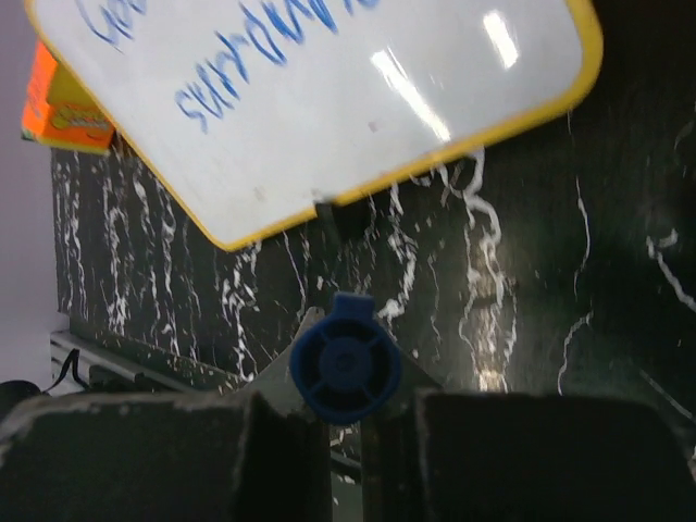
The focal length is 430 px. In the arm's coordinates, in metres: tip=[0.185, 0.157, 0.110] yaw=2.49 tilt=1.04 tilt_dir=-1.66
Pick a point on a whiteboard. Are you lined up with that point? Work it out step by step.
Whiteboard: pixel (266, 109)
Where the gripper would land, going straight down: (481, 293)
Error right in the image ~ -0.089 m
Error up in the image ~ 0.100 m
Image right, in the arm's axes = (cos(yaw), sin(yaw)) = (cos(2.49), sin(2.49)) = (-0.795, 0.606)
Image up, in the arm's axes = (-sin(yaw), cos(yaw)) = (-0.606, -0.795)
Move = error right * image right + error up * image up = -0.089 * (-0.795, 0.606) + 0.100 * (-0.606, -0.795) = (0.010, -0.133) m
Goal = tip + move = (0.185, 0.157) + (0.010, -0.133) = (0.195, 0.024) m
Distance to move = sqrt(0.010**2 + (-0.133)**2) = 0.133 m
Lined up (within 0.02 m)? 0.133 >= 0.02, so no
